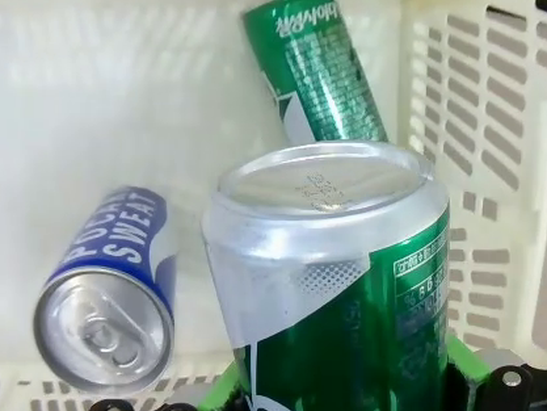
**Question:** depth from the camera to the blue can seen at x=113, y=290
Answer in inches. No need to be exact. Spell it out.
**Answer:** six inches

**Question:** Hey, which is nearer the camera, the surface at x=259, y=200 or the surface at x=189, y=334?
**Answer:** the surface at x=259, y=200

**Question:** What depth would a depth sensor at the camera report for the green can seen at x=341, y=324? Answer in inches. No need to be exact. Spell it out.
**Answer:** four inches

